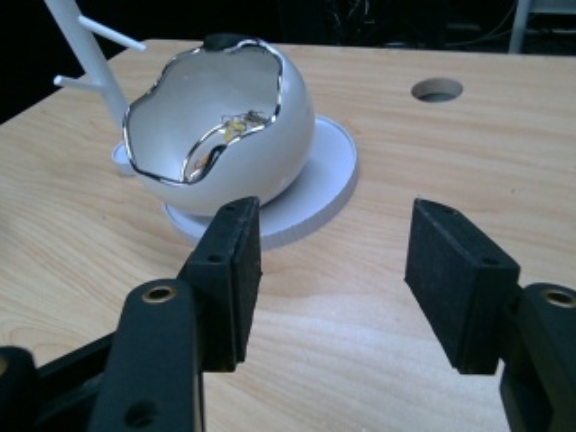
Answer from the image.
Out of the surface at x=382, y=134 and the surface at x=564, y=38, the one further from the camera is the surface at x=564, y=38.
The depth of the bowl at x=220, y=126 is thirteen inches.
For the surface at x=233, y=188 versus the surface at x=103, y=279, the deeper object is the surface at x=103, y=279.
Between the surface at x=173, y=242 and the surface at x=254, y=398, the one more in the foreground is the surface at x=254, y=398.
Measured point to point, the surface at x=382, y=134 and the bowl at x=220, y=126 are six inches apart.
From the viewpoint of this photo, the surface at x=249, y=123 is twelve inches away.
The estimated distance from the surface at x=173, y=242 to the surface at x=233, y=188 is four inches.
